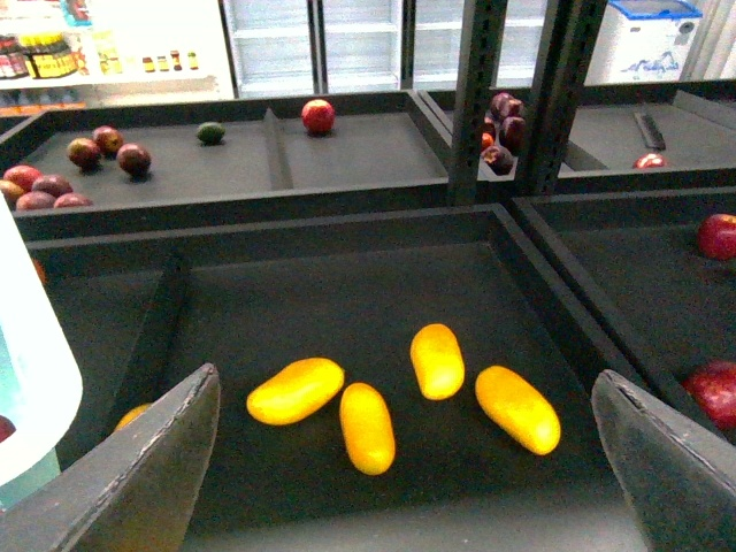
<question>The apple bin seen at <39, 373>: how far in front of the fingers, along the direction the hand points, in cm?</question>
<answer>Around 9.0 cm.</answer>
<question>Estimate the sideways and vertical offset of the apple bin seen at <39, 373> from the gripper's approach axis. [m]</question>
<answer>Left by 0.166 m, then down by 0.077 m.</answer>
